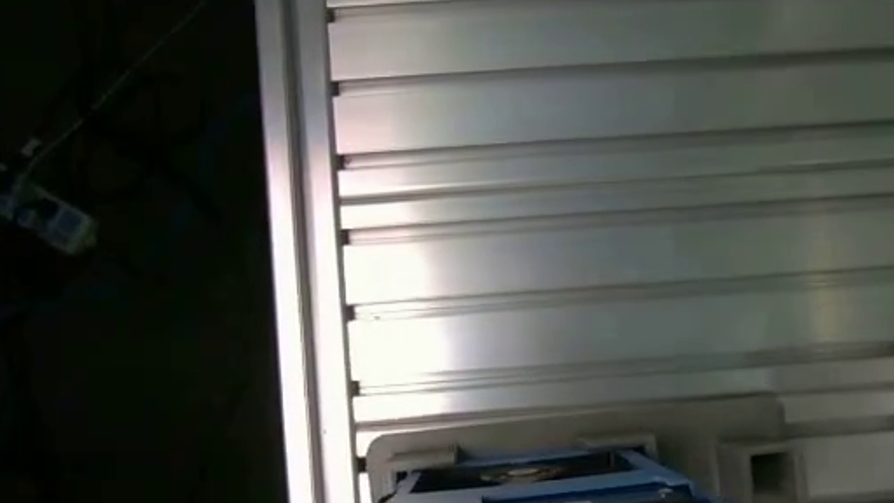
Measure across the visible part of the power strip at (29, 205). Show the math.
True span ≈ 7.1 cm
Edges: (18, 225), (40, 187)
Apparent span = √((40 - 18)² + (225 - 187)²) = 44 px
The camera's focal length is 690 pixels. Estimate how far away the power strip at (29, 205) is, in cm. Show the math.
Distance = focal length × true span / apparent span = 690 × 7.1 / 44 = 111.3 cm
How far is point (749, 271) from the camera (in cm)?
36.2
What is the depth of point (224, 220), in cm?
115.4
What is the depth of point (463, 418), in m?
0.356
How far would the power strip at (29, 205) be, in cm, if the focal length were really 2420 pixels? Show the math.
Distance = focal length × true span / apparent span = 2420 × 7.1 / 44 = 390.5 cm
